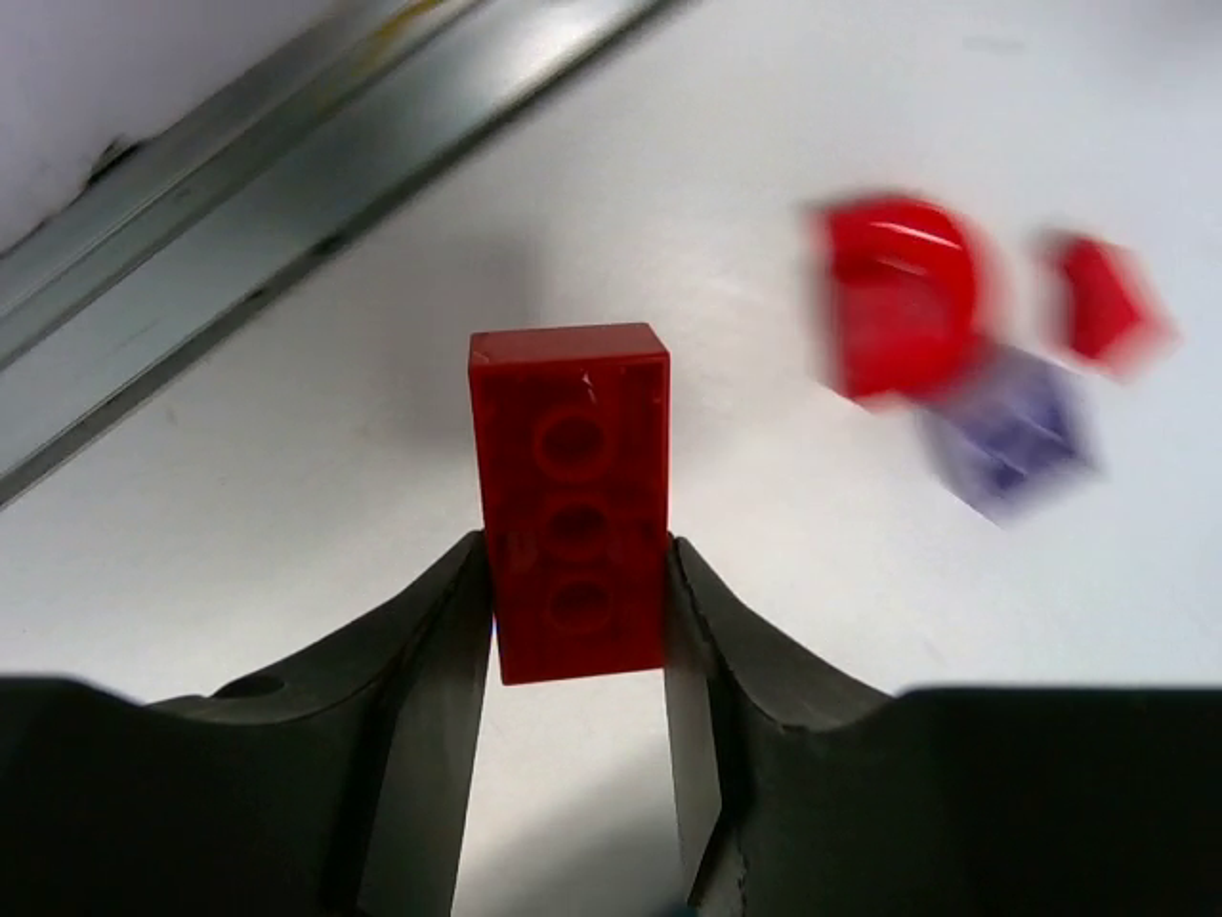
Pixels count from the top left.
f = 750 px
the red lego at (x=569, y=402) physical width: 1.2 inches
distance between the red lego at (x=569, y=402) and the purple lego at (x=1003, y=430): 5.3 inches
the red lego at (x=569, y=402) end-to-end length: 2.4 inches
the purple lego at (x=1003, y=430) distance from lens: 7.7 inches
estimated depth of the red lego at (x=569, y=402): 4.5 inches
